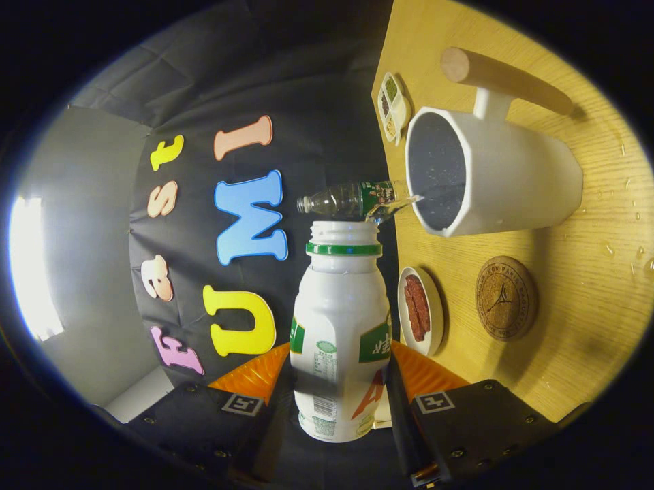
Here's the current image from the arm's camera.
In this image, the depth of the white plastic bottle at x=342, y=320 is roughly 94 mm.
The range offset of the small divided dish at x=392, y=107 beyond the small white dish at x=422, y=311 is 66 mm.
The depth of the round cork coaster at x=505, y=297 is 170 mm.
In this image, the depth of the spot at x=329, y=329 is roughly 94 mm.
